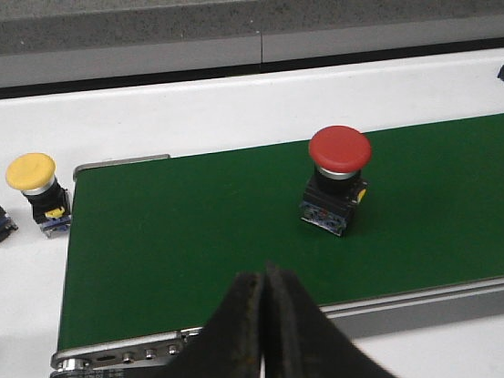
### Which is further into the scene, the green conveyor belt or the red button seen at (340, 149)?
The green conveyor belt

